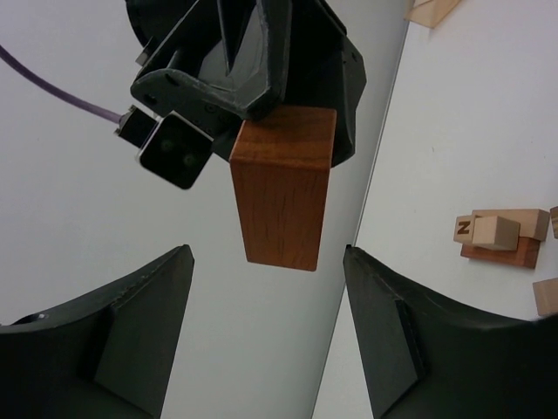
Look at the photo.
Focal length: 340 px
To avoid the larger tan block seen at x=534, y=220, the gripper should sidestep left.
Given the location of the plain tan cube seen at x=497, y=233, the move that brings the larger tan block seen at x=534, y=220 there in camera terms is 3.2 centimeters left, 1.3 centimeters down and 0.7 centimeters forward.
